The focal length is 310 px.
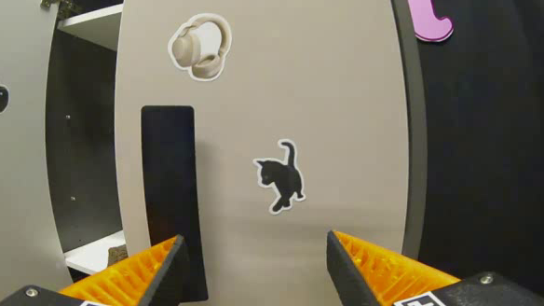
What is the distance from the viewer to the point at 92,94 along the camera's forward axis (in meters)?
0.483

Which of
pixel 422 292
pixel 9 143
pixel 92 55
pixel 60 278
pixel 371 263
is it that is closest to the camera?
pixel 422 292

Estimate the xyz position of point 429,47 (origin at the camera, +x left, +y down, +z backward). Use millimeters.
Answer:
(-417, -286, -645)

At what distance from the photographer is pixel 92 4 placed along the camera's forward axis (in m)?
0.416

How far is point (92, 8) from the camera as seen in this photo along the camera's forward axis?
1.378ft

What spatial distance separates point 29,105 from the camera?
325 millimetres

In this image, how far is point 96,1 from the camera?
1.394 feet

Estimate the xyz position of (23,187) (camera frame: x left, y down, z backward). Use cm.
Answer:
(35.6, 8.1, -32.2)

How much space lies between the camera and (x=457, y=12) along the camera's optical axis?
0.618m

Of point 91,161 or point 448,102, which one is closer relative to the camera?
point 91,161

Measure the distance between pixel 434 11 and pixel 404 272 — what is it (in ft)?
2.640

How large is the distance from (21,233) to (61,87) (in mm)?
284

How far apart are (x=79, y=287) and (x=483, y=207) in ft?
2.867

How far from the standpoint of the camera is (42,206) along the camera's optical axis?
1.184 ft

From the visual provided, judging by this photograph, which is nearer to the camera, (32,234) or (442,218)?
(32,234)

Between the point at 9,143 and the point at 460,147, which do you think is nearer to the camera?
the point at 9,143

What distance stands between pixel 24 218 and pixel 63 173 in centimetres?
12.5

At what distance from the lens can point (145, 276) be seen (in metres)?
0.115

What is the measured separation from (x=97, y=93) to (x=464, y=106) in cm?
85.5

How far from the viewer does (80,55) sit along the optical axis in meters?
0.430

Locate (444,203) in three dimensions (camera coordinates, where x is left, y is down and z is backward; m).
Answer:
(-0.449, 0.173, -0.679)

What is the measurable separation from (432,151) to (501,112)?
0.247 meters

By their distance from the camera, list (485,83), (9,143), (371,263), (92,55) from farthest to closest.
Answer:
(485,83), (92,55), (9,143), (371,263)
